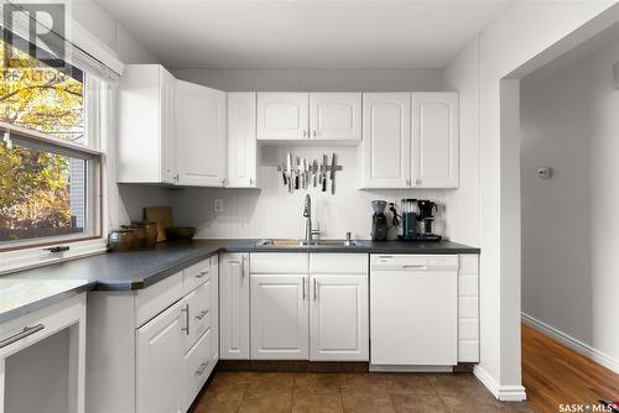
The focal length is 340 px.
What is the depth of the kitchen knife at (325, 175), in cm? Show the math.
Edge pixels: (325, 154), (325, 192)
Real span across the view ≈ 34.4 cm
Span in the image = 192 − 154 = 38 px
Distance = focal length × real span / span in the image = 340 × 34.4 / 38 = 307.8 cm
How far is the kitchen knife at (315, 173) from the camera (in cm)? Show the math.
Edge pixels: (315, 159), (315, 187)
Real span across the view ≈ 25.5 cm
Span in the image = 187 − 159 = 28 px
Distance = focal length × real span / span in the image = 340 × 25.5 / 28 = 309.6 cm
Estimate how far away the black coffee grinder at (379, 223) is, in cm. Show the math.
Edge pixels: (380, 200), (379, 241)
Real span across the view ≈ 36.2 cm
Span in the image = √((380 − 379)² + (241 − 200)²) = 41 px
Distance = focal length × real span / span in the image = 340 × 36.2 / 41 = 300.2 cm
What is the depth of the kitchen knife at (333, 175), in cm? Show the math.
Edge pixels: (335, 152), (332, 194)
Real span across the view ≈ 38.2 cm
Span in the image = √((335 − 332)² + (194 − 152)²) = 42 px
Distance = focal length × real span / span in the image = 340 × 38.2 / 42 = 309.2 cm
